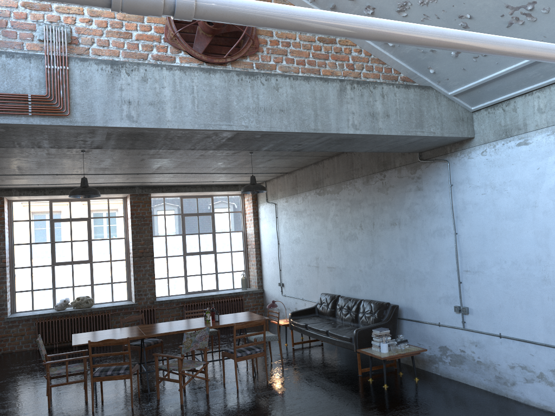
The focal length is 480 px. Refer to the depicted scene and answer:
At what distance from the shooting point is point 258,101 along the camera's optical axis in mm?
5300

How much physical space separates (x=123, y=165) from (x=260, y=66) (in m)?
5.00

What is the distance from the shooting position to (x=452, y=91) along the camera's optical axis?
20.6ft

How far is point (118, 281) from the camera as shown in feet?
43.2

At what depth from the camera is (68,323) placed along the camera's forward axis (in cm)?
1190

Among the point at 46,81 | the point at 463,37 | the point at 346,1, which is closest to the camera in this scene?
the point at 463,37

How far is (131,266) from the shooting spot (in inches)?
510

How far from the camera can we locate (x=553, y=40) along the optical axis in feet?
16.0

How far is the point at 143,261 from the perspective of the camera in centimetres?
1275

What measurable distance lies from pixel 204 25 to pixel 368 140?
248 centimetres

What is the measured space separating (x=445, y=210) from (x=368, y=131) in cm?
208

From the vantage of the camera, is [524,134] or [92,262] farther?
[92,262]

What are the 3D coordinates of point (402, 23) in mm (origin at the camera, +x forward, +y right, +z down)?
(2105, 547, -808)

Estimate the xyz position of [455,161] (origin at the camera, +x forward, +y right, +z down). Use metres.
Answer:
(6.87, 2.54, -0.66)

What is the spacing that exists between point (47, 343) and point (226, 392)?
6.42 metres

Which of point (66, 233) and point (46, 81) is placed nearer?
point (46, 81)

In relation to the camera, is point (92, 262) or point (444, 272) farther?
point (92, 262)

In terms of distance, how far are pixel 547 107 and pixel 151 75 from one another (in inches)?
175

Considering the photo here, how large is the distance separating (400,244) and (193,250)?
297 inches

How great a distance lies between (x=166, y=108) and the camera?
4.89 metres

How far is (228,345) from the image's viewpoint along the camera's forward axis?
411 inches

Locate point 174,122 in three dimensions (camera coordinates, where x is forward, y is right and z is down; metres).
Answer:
(4.91, -1.05, -0.87)

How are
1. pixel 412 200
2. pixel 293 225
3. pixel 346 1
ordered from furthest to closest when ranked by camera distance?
pixel 293 225, pixel 412 200, pixel 346 1
